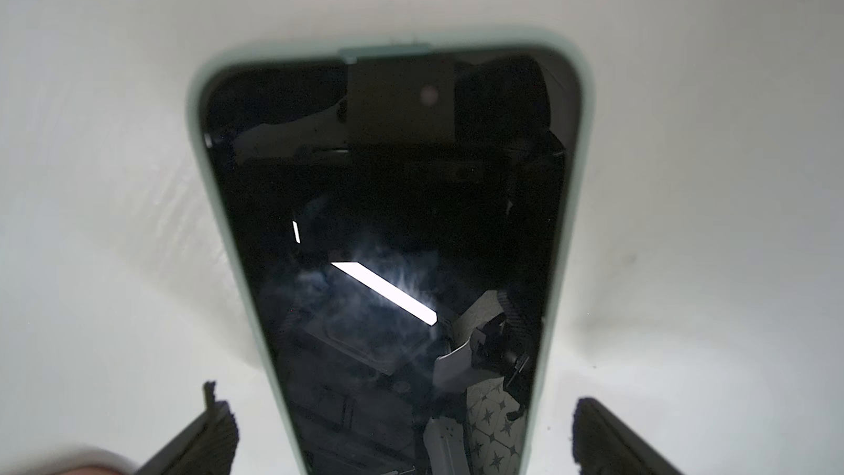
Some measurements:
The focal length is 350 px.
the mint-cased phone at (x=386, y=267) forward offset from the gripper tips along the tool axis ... 0.4 inches
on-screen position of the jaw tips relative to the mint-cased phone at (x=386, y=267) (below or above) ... below
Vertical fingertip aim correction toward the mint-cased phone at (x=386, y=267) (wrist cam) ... up
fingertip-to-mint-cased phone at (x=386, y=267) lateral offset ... 0.2 inches to the left
